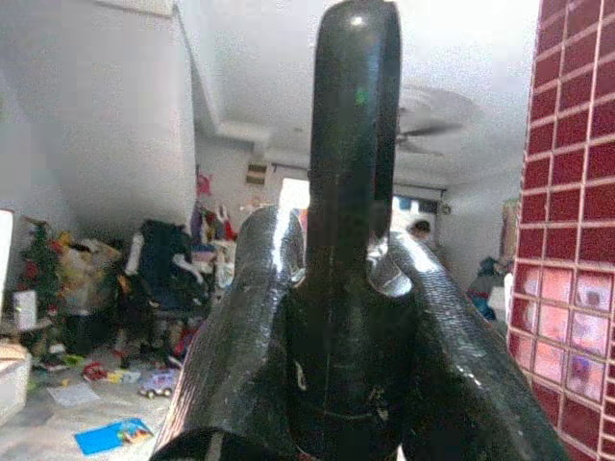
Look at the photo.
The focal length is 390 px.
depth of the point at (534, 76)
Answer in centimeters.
52.5 cm
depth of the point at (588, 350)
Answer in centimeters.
43.4 cm
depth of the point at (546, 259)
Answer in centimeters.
48.5 cm
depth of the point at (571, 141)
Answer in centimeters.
46.3 cm
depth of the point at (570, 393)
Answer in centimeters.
44.7 cm
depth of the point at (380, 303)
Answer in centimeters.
6.0 cm
